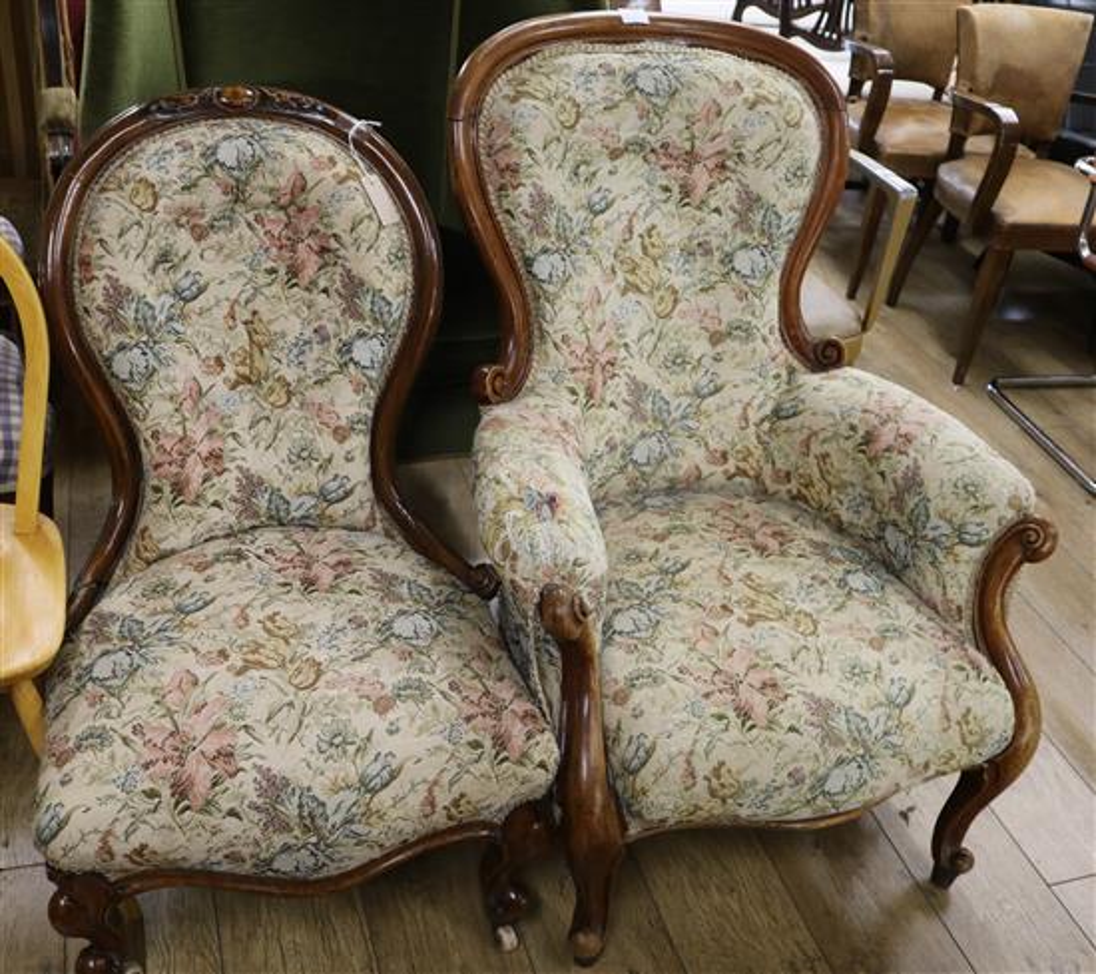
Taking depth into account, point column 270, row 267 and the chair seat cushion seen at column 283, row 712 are 0.5 meters apart.
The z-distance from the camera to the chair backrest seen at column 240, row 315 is 2.1 meters.
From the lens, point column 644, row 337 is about 2.3 meters away.
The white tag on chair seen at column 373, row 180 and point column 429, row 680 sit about 0.6 meters from each other.
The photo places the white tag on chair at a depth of 2.1 meters.
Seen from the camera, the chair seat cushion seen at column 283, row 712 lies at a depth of 1.9 meters.
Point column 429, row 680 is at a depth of 1.9 meters.
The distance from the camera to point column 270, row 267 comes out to 2.1 meters.
